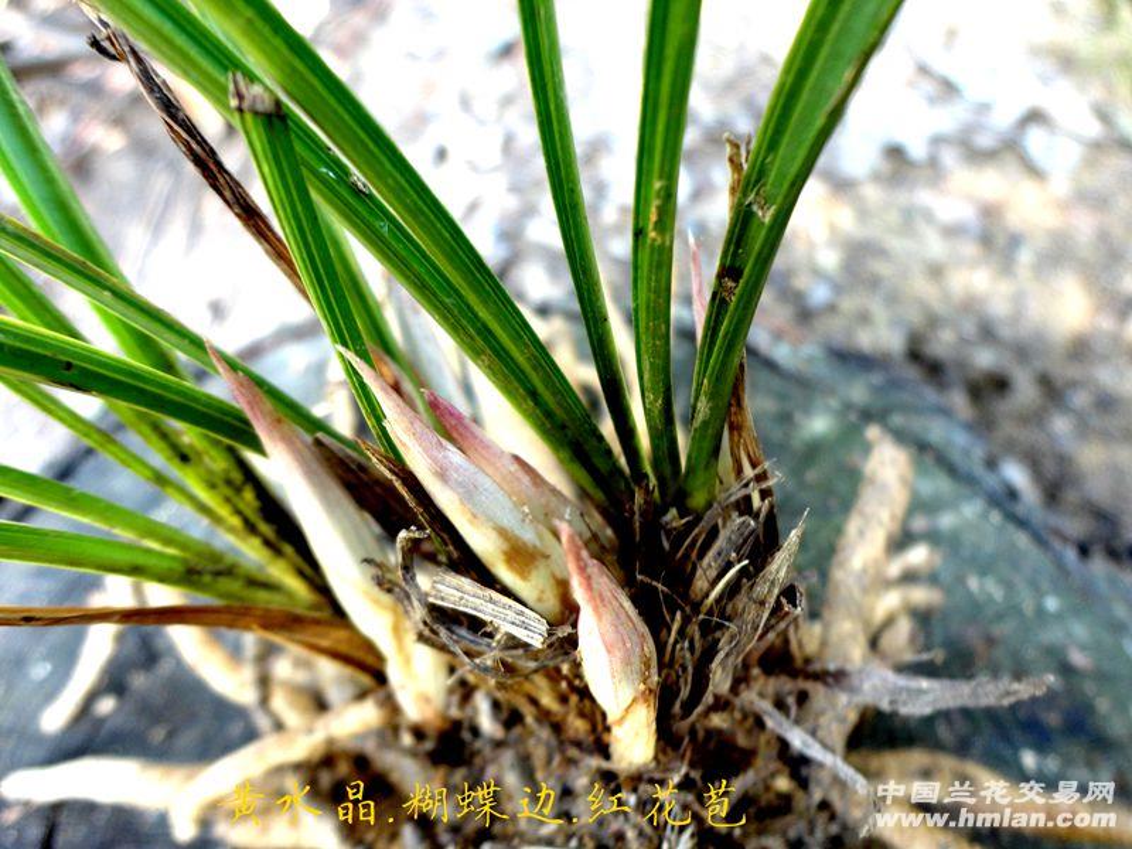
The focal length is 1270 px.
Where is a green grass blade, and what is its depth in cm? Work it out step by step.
Pixel: (304, 237)
Edges: (239, 75), (395, 454)
Size in the image = √((395 - 239)² + (454 - 75)²) = 410 px
Actual size ≈ 4.5 cm
Depth = focal length · actual size / size in the image = 1270 · 4.5 / 410 = 13.9 cm
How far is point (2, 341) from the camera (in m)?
0.142
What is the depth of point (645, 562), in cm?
18.6
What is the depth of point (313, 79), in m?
0.128
